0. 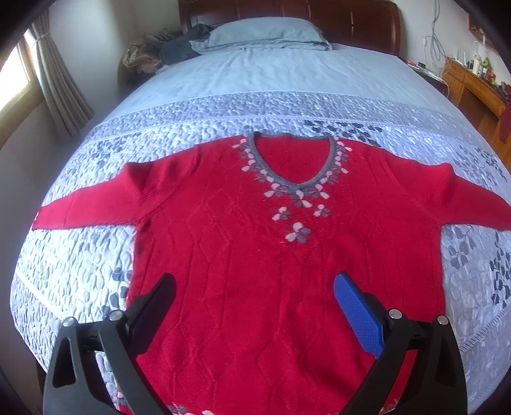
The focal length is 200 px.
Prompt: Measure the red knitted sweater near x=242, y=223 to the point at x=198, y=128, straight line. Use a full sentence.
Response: In the real scene, the red knitted sweater near x=242, y=223 and the point at x=198, y=128 are separated by 11.4 inches, point to point.

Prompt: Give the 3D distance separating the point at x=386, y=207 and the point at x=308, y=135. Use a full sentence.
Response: The vector from the point at x=386, y=207 to the point at x=308, y=135 has a length of 8.4 inches.

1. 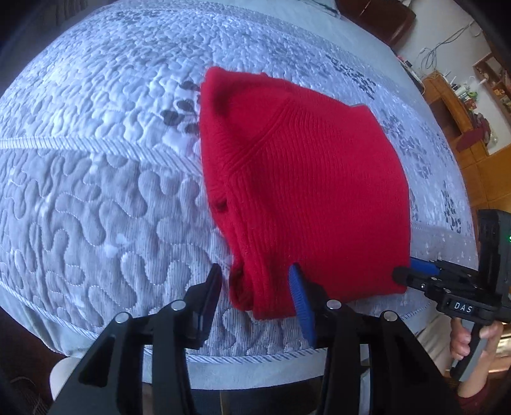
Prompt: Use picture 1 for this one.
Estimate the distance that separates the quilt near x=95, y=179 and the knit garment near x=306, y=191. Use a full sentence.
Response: A string stretched from the quilt near x=95, y=179 to the knit garment near x=306, y=191 would measure 6.8 inches.

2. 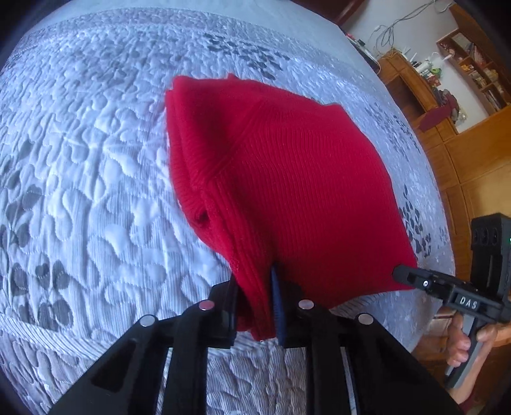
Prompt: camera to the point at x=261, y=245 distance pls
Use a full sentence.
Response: The camera is separated from the point at x=261, y=245 by 4.7 inches.

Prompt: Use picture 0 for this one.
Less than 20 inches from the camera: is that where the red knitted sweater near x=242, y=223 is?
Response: Yes.

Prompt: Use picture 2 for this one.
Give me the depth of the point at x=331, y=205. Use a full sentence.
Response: The point at x=331, y=205 lies at roughly 6.3 inches from the camera.

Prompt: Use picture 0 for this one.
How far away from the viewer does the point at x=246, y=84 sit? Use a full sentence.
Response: The depth at the point at x=246, y=84 is 20.9 inches.

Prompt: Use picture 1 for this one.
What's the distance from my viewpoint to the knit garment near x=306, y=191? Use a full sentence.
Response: Measured from the camera, the knit garment near x=306, y=191 is 5.9 inches away.

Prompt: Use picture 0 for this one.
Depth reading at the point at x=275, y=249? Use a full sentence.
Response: The point at x=275, y=249 appears at a camera distance of 8.7 inches.

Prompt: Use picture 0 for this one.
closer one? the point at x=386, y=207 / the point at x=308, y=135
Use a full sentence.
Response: Of the point at x=308, y=135 and the point at x=386, y=207, the one nearer the lens is the point at x=386, y=207.

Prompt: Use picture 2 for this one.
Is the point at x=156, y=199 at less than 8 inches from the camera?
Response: Yes.

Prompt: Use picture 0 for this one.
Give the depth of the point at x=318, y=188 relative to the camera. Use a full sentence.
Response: Relative to the camera, the point at x=318, y=188 sits at a depth of 10.8 inches.

